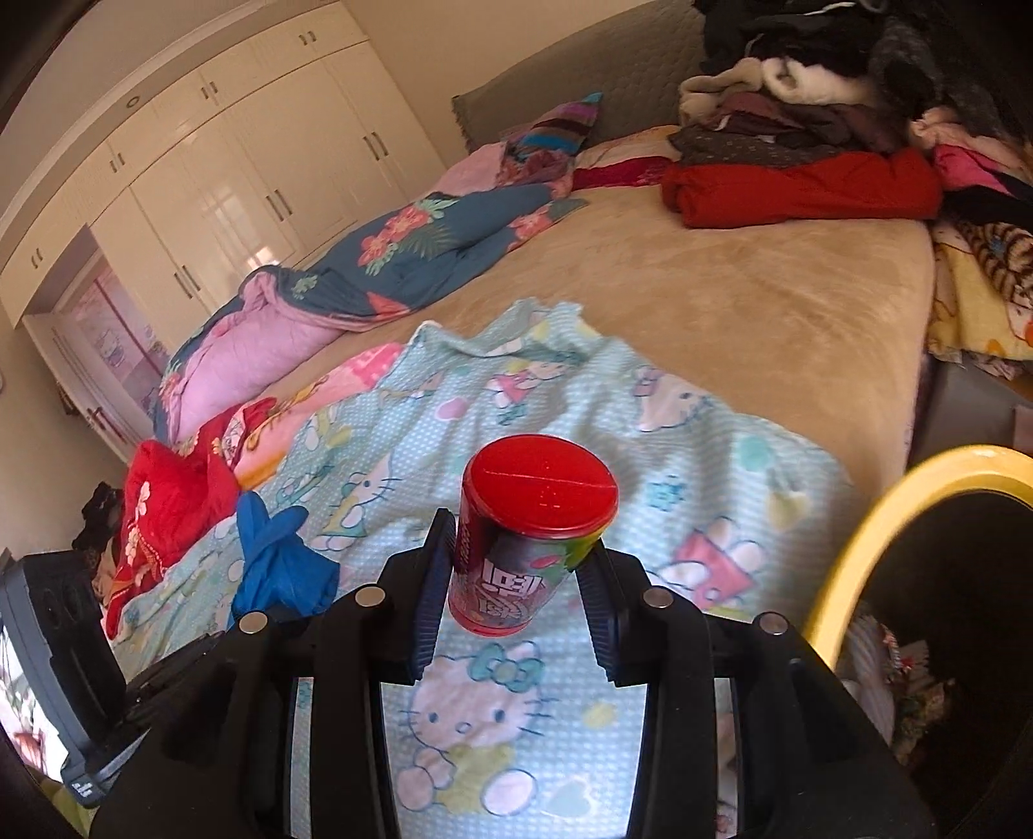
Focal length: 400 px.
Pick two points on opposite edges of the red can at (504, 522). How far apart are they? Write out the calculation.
True size ≈ 3.2 cm
Endpoints: (462, 491), (571, 572)
Apparent size = √((571 − 462)² + (572 − 491)²) = 136 px
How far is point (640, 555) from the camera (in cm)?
20.7
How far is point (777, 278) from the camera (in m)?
0.364
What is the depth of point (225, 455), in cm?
55.2
